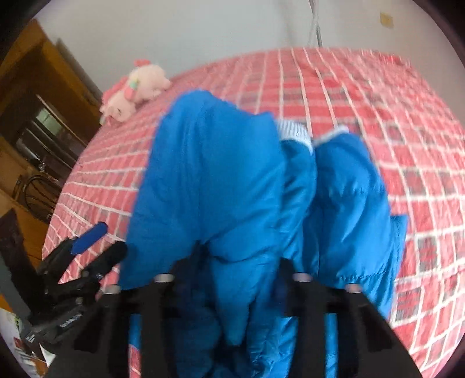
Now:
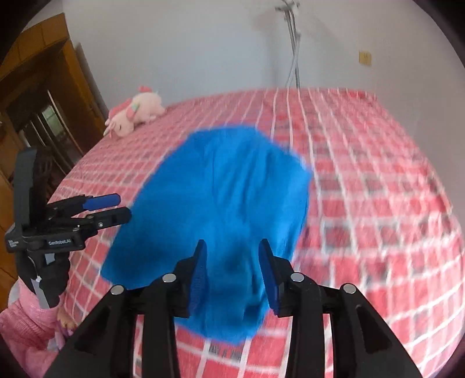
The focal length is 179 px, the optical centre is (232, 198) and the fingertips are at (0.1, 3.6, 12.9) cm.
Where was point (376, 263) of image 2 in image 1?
[451, 280]
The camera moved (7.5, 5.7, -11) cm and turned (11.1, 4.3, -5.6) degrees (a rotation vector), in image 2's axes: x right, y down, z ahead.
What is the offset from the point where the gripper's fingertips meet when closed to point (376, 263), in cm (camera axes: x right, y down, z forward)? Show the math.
Same point in image 1: (451, 280)
Lens distortion: too large to triangulate
Estimated depth ≈ 17.1 cm
Right of the camera ≈ 19.4 cm
Down from the camera ≈ 8.9 cm
From the fingertips = (right, down, depth) − fingertips = (19.4, 8.9, 17.1) − (0.1, 3.6, 12.9) = (19.3, 5.3, 4.2) cm
Between the fingers? no
